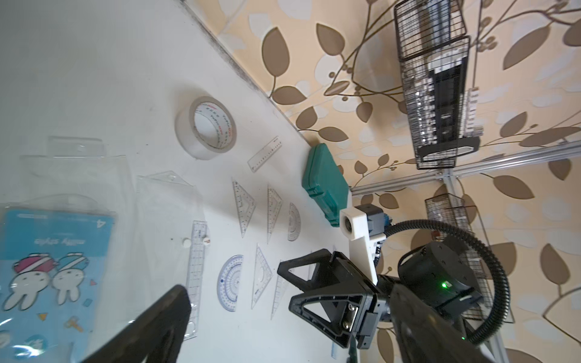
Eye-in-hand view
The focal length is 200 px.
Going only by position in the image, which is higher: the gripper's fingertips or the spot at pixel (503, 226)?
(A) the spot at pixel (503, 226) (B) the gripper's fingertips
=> (A) the spot at pixel (503, 226)
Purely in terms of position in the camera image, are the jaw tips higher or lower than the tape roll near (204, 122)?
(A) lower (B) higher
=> (A) lower
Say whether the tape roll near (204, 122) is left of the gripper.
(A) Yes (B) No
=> (A) Yes
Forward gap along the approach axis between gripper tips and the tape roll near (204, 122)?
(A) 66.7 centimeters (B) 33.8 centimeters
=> (B) 33.8 centimeters
